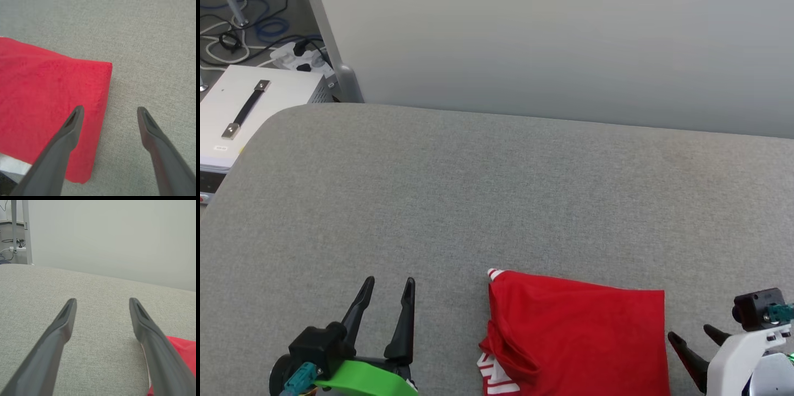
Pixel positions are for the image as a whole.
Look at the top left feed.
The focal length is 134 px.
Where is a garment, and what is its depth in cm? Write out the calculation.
Position in the image: (26, 103)
Endpoints: (9, 155), (35, 46)
Apparent size = sqrt((35 - 9)^2 + (155 - 46)^2) = 112 px
True size ≈ 14.1 cm
Depth = focal length * true size / apparent size = 134 * 14.1 / 112 = 16.9 cm
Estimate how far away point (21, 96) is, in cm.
16.2
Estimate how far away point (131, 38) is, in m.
0.203
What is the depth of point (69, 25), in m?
0.232
